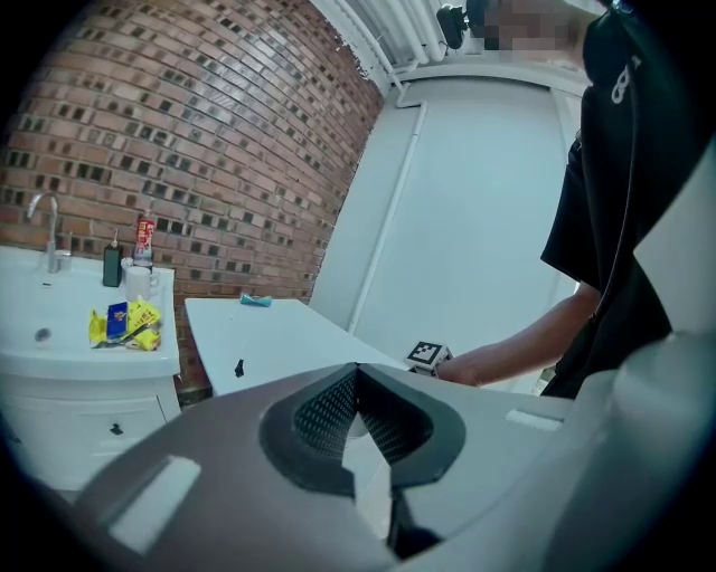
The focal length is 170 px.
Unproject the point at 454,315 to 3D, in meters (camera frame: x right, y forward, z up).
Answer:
(0.451, 0.728, -0.148)

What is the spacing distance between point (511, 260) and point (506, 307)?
0.213 metres

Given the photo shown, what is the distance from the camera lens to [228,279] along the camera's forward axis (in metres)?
0.679

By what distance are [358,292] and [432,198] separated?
26.04 inches

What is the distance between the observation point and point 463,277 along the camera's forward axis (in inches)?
28.24

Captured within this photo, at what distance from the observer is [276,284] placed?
0.914m

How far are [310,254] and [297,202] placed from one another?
12.70 inches

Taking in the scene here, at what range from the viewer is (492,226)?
65.1cm

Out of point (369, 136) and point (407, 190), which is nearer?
point (407, 190)

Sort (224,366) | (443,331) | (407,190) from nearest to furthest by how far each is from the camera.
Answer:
(224,366)
(443,331)
(407,190)

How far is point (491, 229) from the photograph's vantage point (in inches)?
25.78

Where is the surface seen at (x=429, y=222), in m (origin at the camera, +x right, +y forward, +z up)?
(0.360, 0.806, 0.317)

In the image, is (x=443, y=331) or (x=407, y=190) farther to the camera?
(x=407, y=190)

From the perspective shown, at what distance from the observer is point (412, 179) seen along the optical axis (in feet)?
2.806

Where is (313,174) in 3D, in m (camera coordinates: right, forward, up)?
(-0.249, 0.823, 0.606)

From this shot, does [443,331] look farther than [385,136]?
No

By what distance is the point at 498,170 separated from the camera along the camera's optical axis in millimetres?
620

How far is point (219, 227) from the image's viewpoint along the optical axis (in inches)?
22.45

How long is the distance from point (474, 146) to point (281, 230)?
3.816ft

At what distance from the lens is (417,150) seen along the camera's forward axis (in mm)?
838

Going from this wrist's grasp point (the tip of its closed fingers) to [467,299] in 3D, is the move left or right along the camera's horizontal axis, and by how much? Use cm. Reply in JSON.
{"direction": "right", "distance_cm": 49.3}

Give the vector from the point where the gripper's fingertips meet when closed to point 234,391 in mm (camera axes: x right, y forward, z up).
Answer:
(-271, 163, -174)

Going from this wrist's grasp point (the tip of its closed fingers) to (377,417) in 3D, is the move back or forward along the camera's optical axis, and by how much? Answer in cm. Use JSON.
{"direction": "back", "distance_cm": 3.0}

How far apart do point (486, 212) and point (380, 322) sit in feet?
2.547

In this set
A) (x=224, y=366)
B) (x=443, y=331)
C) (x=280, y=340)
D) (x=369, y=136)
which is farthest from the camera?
(x=369, y=136)

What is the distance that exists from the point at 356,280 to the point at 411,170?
737 mm

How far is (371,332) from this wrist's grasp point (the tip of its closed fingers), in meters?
0.840
